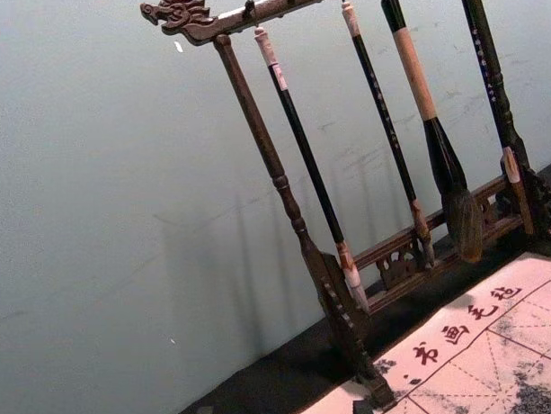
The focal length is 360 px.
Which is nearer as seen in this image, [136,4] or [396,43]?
[396,43]

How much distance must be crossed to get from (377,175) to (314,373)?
0.793ft

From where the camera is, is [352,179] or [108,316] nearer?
[108,316]

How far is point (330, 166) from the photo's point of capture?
0.415m

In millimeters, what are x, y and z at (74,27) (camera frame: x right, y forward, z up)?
(-185, 319, 165)

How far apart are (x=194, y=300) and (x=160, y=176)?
140mm

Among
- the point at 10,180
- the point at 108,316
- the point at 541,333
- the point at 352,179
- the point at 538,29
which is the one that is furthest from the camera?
the point at 538,29

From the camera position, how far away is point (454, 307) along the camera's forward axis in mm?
309

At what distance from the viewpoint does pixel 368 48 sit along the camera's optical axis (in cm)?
40.2

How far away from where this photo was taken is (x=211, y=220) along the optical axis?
38.6 centimetres

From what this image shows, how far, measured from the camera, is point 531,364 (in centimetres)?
24.2

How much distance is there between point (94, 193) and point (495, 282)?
0.383 metres

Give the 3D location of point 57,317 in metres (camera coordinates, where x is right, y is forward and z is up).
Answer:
(-0.218, 0.353, -0.110)

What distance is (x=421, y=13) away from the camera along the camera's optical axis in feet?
1.367

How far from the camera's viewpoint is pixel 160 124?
354mm

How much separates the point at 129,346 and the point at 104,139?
217 mm

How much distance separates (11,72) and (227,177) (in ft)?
0.710

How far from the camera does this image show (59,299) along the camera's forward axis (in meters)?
0.351

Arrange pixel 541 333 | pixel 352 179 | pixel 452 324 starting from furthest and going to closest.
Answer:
1. pixel 352 179
2. pixel 452 324
3. pixel 541 333

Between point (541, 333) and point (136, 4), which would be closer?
point (541, 333)

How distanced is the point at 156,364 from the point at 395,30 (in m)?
0.405

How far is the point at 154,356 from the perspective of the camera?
38.9cm

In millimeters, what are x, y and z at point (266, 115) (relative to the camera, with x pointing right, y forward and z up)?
(-10, 384, 99)
